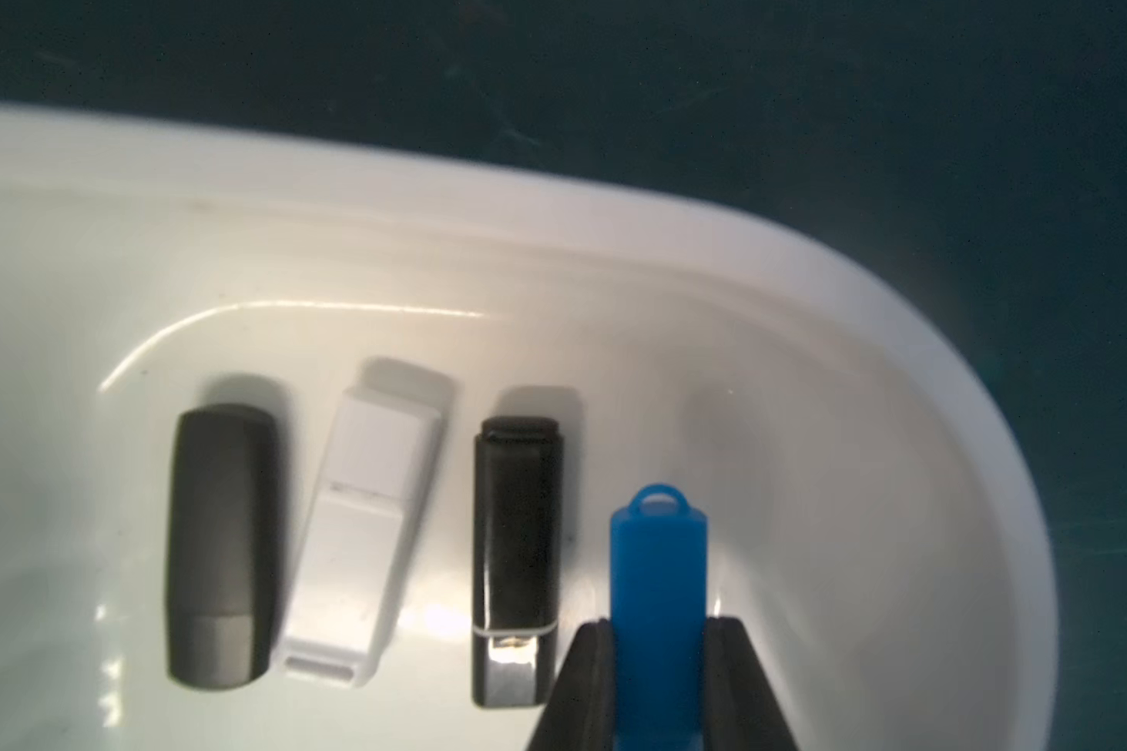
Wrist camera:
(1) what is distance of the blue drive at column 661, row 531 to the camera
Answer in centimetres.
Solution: 8.6 cm.
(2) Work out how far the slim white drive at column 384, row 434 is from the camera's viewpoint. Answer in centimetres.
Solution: 10.3 cm.
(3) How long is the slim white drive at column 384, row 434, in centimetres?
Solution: 5.7 cm.
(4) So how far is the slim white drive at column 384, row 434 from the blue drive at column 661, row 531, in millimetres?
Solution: 59 mm.
